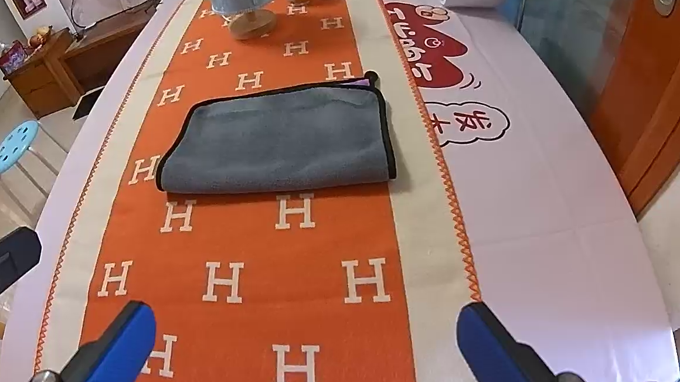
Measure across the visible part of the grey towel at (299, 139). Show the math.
Physical size ≈ 29.5 cm
Opposite edges: (160, 162), (387, 125)
Apparent size = √((387 - 160)² + (162 - 125)²) = 230 px
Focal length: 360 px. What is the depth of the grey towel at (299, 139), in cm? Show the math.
Depth = focal length · physical size / apparent size = 360 · 29.5 / 230 = 46.2 cm
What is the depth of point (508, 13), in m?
0.609
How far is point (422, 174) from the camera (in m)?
0.406
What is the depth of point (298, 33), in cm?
64.6
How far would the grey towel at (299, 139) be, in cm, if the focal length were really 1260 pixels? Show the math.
Depth = focal length · physical size / apparent size = 1260 · 29.5 / 230 = 161.6 cm
